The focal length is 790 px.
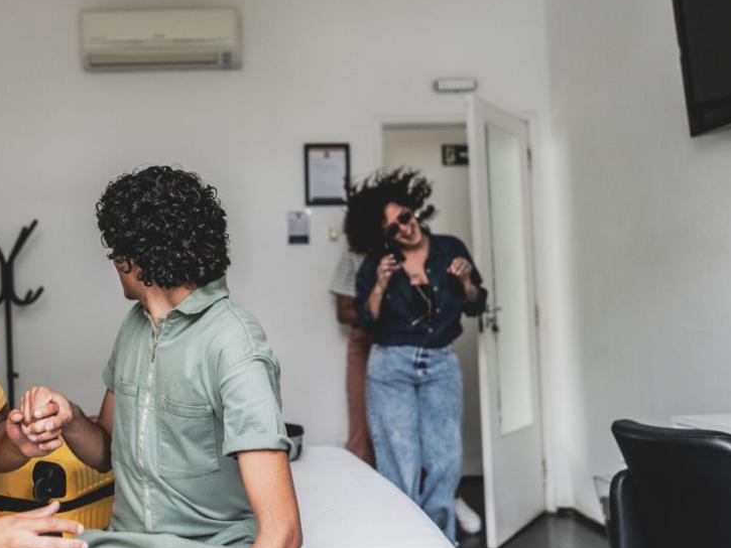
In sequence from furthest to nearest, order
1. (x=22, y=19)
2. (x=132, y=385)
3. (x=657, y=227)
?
1. (x=22, y=19)
2. (x=657, y=227)
3. (x=132, y=385)

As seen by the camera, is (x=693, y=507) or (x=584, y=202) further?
(x=584, y=202)

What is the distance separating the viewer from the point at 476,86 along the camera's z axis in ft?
14.0

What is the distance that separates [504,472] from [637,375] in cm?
71

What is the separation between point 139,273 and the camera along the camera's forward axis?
1393 millimetres

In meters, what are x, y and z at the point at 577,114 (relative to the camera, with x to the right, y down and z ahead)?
(1.02, -0.78, 4.02)

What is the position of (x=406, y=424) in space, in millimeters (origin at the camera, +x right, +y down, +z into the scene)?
(160, 608, 3192)

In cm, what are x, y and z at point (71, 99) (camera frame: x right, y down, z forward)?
(-153, -91, 395)

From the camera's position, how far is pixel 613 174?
367 centimetres

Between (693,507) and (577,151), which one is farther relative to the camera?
(577,151)

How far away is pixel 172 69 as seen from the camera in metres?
4.04

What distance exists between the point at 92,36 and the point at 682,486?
3291mm

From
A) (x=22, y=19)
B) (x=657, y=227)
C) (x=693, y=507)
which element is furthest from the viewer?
(x=22, y=19)

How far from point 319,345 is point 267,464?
115 inches

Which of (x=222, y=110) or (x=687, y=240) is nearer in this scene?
(x=687, y=240)

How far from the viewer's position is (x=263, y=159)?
4109 millimetres

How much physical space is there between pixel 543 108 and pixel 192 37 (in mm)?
1878

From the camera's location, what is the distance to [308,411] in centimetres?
411

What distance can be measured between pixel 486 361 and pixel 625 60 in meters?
1.43

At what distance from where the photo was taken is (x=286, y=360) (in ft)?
13.5

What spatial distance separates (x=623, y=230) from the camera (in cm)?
360

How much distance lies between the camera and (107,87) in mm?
3984

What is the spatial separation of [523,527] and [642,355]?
1.02 meters
